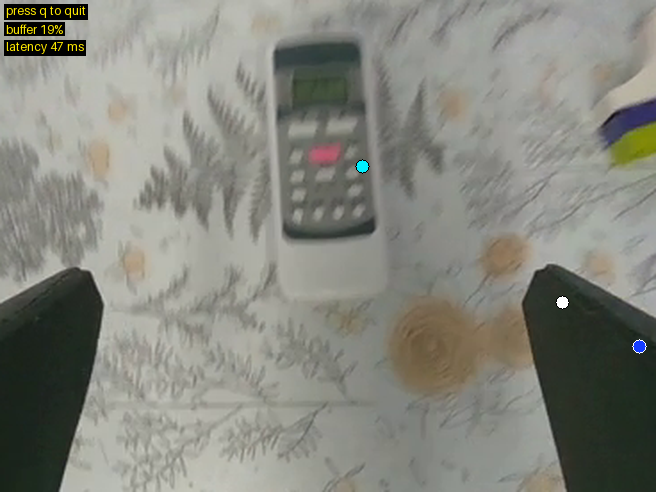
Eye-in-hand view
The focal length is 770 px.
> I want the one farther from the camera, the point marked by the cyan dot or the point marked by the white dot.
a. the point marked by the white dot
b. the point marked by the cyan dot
b. the point marked by the cyan dot
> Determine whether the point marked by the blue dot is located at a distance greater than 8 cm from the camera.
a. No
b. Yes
b. Yes
